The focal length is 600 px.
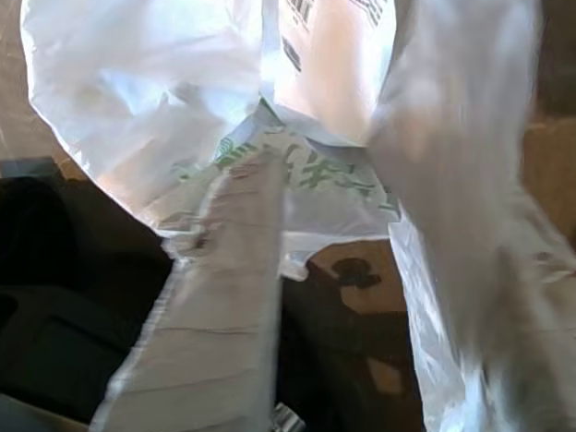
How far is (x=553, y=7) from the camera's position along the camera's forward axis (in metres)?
0.42

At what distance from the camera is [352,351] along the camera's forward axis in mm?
640

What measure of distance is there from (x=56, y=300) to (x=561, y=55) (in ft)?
1.30

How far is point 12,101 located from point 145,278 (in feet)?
0.65

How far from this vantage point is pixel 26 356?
0.34m

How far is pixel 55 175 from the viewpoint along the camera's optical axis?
1.816ft

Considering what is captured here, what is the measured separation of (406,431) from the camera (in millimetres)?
706

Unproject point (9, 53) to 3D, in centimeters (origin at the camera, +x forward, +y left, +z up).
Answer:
(49.1, 22.5, 13.2)

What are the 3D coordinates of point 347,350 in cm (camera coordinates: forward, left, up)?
(64.0, -6.4, -14.3)

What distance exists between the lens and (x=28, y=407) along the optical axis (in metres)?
0.33

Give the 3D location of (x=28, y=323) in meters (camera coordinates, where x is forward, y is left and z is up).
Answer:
(0.364, 0.154, -0.064)

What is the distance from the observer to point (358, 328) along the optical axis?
0.62 metres

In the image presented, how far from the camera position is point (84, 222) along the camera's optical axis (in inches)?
22.80

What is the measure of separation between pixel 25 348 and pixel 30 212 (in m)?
0.19

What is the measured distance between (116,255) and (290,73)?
314mm

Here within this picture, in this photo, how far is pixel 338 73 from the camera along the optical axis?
29.6cm
